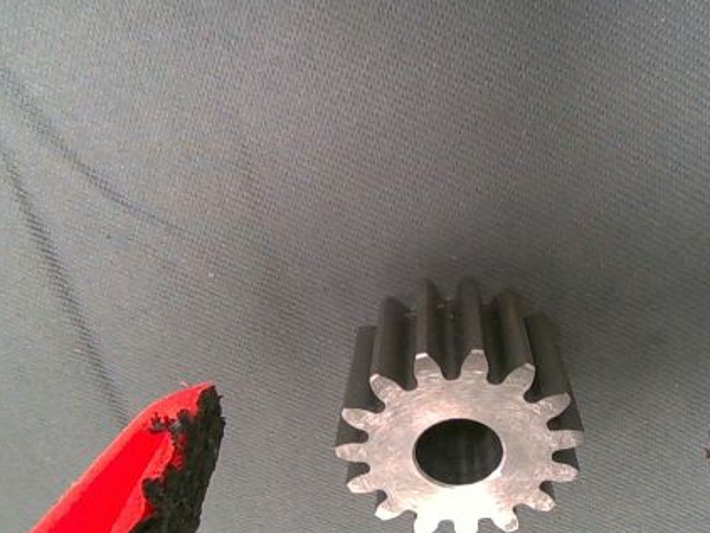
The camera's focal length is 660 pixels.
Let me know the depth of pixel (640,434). about 140 mm
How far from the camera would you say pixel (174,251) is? about 131 mm
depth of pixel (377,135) about 116 mm
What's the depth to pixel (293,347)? about 138 mm
